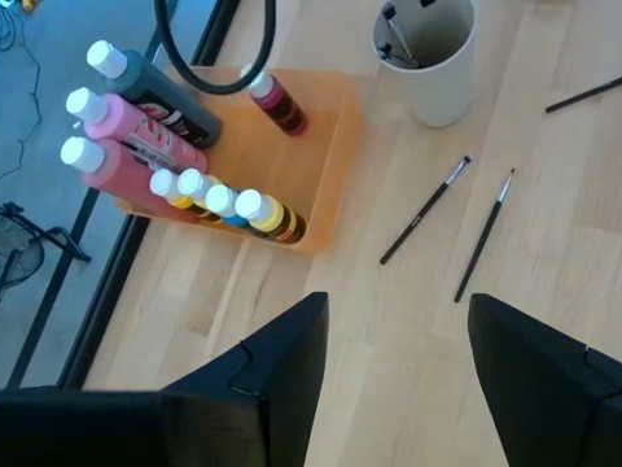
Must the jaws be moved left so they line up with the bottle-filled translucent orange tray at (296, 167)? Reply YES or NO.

YES

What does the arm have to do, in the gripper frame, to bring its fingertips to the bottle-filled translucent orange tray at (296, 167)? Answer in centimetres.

In the tool frame, the offset from the fingertips to the bottle-filled translucent orange tray at (296, 167) is 8.5 cm left, 3.5 cm down and 39.0 cm forward.

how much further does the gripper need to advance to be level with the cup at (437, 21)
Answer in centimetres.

It's 31.9 cm.

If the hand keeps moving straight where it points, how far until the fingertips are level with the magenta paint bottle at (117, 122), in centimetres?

Around 31.9 cm to go.

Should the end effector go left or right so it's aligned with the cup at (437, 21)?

Should be right.

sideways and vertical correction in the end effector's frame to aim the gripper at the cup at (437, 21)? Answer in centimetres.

The alignment correction needed for the cup at (437, 21) in the tool frame is 5.8 cm right and 11.0 cm up.

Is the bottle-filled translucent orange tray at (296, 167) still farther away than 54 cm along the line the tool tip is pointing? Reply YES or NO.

NO

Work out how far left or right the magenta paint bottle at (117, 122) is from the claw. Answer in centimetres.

24.5 cm left to line up with the magenta paint bottle at (117, 122).

